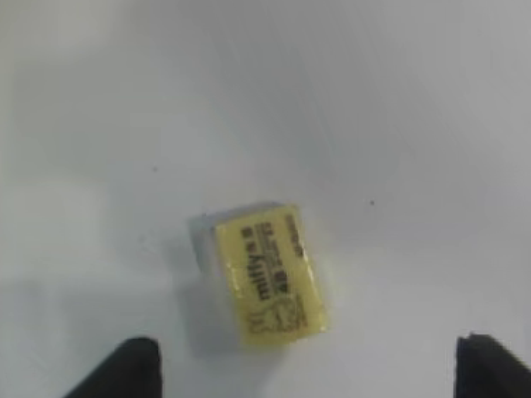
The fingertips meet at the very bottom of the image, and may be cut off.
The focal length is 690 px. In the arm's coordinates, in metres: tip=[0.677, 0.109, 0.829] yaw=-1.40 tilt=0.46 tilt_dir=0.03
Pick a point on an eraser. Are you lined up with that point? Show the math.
Eraser: pixel (263, 278)
Where the gripper would land: (290, 347)
Gap right in the image ≈ -0.007 m
Gap up in the image ≈ 0.017 m
Image right, in the arm's axes = (cos(yaw), sin(yaw)) = (cos(-1.40), sin(-1.40)) = (0.170, -0.985)
Image up, in the arm's axes = (-sin(yaw), cos(yaw)) = (0.985, 0.170)
Move = gap right × image right + gap up × image up = -0.007 × (0.170, -0.985) + 0.017 × (0.985, 0.170) = (0.016, 0.010) m
Target = tip + move = (0.677, 0.109) + (0.016, 0.010) = (0.693, 0.119) m
Distance to move = √(0.016² + 0.010²) = 0.019 m
Lined up (within 0.02 m)? 0.019 < 0.02, so yes
